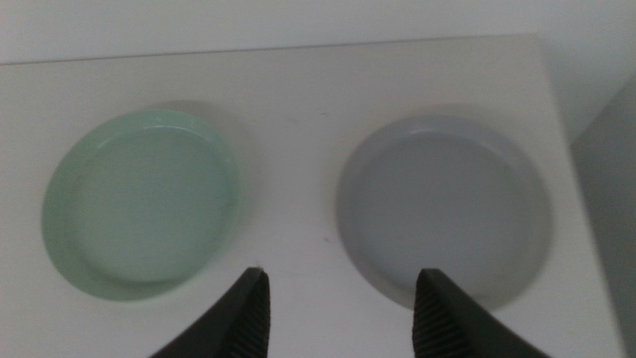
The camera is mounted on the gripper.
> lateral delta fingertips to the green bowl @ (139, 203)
0.179 m left
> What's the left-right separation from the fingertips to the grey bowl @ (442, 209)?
0.107 m right
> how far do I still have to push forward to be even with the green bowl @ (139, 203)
0.296 m
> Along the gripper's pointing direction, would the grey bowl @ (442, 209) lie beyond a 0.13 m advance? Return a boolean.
true
